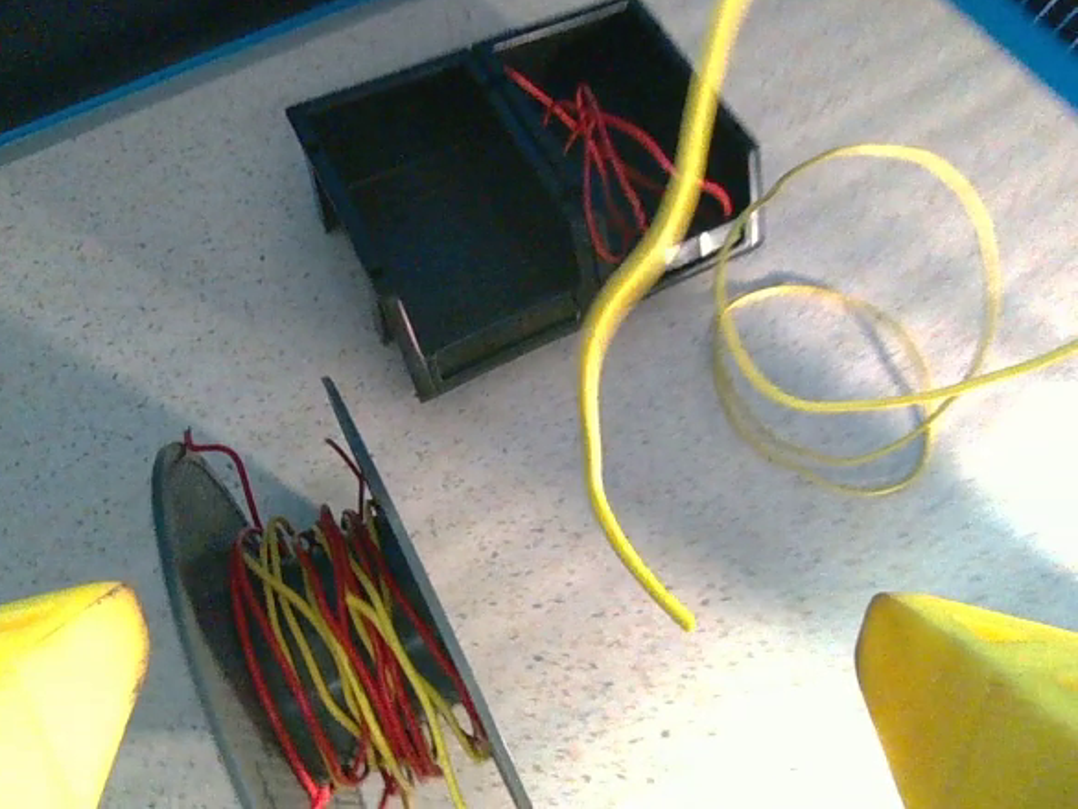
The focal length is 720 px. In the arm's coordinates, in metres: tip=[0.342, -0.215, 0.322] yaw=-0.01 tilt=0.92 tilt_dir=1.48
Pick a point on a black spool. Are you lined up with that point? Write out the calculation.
Black spool: pixel (314, 634)
Where the gripper would land if lowered vertically: (457, 667)
Offset right in the picture: about -0.046 m
Offset up in the picture: about 0.012 m
Picture right, in the arm's axes = (cos(yaw), sin(yaw)) = (cos(-0.01), sin(-0.01)) = (1.000, -0.010)
Picture up, in the arm's axes = (-sin(yaw), cos(yaw)) = (0.010, 1.000)
Move = offset right * picture right + offset up * picture up = -0.046 * (1.000, -0.010) + 0.012 * (0.010, 1.000) = (-0.046, 0.012) m
New position = tip + move = (0.342, -0.215) + (-0.046, 0.012) = (0.296, -0.203) m
Distance to move = sqrt((-0.046)^2 + 0.012^2) = 0.048 m
Lined up (within 0.02 m)? 0.048 >= 0.02, so no
